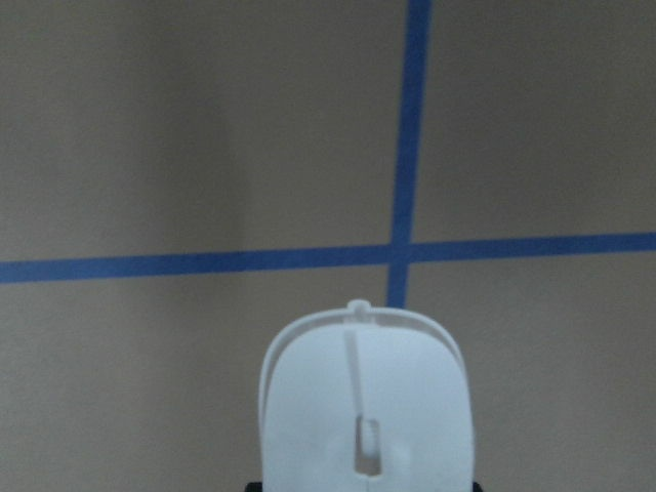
Input: What is the distance between the camera and the point at (270, 219), in cm? Leave out the unit.
Output: 22.2
Input: What is the distance between the camera and the point at (163, 352), in cm? Leave out the unit.
Output: 23.6
Input: What is the distance between the camera and the point at (607, 366), in cm? Leave out the unit.
Output: 26.8
Input: What is the distance between the camera and the point at (168, 390), in cm? Leave out the unit.
Output: 24.4
Input: What is the distance between the camera and the point at (155, 455), in cm? Leave out the unit.
Output: 25.6
Input: What is the distance between the camera and the point at (149, 174), in cm? Leave out the unit.
Output: 21.2
Input: How far off is the point at (149, 174) from the point at (607, 366), in cm? Leave out the unit.
Output: 26.3
Input: At what distance from the camera does the point at (147, 85) appear, in cm? Leave out the unit.
Output: 19.9
